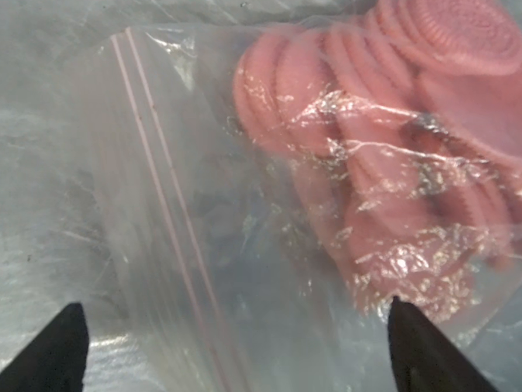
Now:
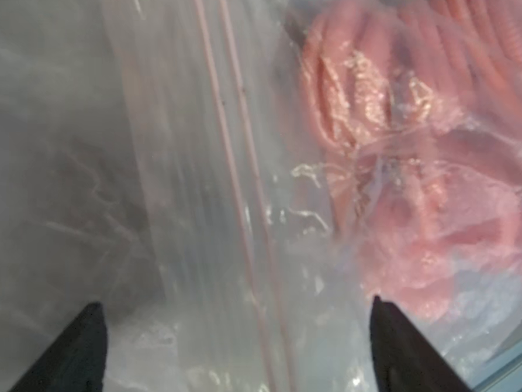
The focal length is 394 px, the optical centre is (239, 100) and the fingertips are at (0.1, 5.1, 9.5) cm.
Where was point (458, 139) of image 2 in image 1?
[374, 124]
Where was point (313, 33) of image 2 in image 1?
[238, 64]
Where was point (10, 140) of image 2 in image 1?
[37, 174]
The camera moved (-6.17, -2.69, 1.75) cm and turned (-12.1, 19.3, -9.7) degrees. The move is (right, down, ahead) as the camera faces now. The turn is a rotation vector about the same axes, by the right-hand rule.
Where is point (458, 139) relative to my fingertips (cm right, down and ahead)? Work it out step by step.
Same point in image 1: (374, 124)
Lens distortion: small
With the camera's turn undone = (374, 124) rotated by (12.1, -19.3, 9.7) degrees = (238, 51)
Disparity in x = 238 − 458 = -220 px
Pixels from centre = 238 − 239 = -1 px
Depth = (focal length × move right − pixels from centre × move ahead) / disparity = (394 × (-6.17) − (-1) × 1.75) / (-220) = (-2430.98 − (-1.75)) / (-220) = -2429.23 / (-220) = 11.0 cm
Right of the camera = (x − centre x) × depth / focal length = (458 − 239) × 11.0 / 394 = 6.1 cm
Down from the camera = (y − centre y) × depth / focal length = (139 − 100) × 11.0 / 394 = 1.1 cm
Offset = (right, down, depth) − fingertips = (6.1, 1.1, 11.0) − (0.1, 5.1, 9.5) = (6.0, -4.0, 1.5) cm
If I closed now, would that point be between the fingertips? no
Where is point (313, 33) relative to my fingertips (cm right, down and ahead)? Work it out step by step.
Same point in image 1: (238, 64)
Lens distortion: small
With the camera's turn undone = (238, 64) rotated by (12.1, -19.3, 9.7) degrees = (111, -40)
Disparity in x = 111 − 313 = -202 px
Pixels from centre = 111 − 239 = -128 px
Depth = (focal length × move right − pixels from centre × move ahead) / disparity = (394 × (-6.17) − (-128) × 1.75) / (-202) = (-2430.98 − (-224)) / (-202) = -2206.98 / (-202) = 10.9 cm
Right of the camera ≈ 2.1 cm
Down from the camera ≈ -1.7 cm
Offset = (right, down, depth) − fingertips = (2.1, -1.7, 10.9) − (0.1, 5.1, 9.5) = (2.0, -6.8, 1.4) cm
If I closed now, would that point be between the fingertips? no
